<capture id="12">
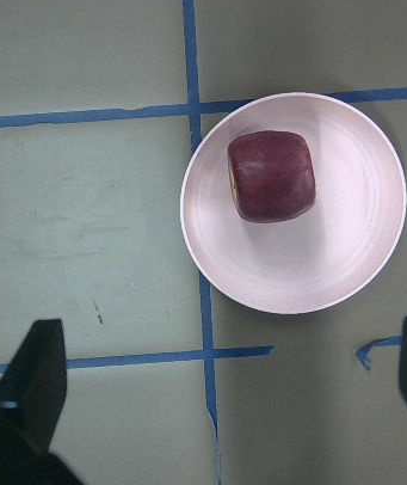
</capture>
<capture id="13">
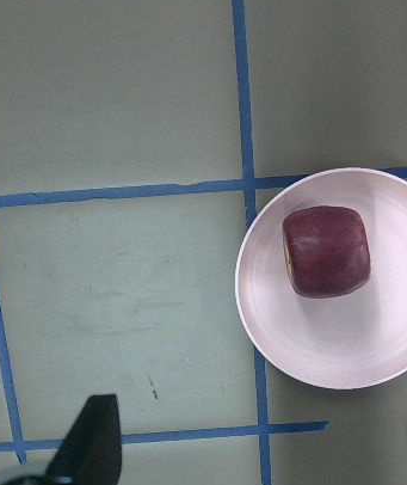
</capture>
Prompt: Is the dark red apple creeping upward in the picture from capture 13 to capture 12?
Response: yes

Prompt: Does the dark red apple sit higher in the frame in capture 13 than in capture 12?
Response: no

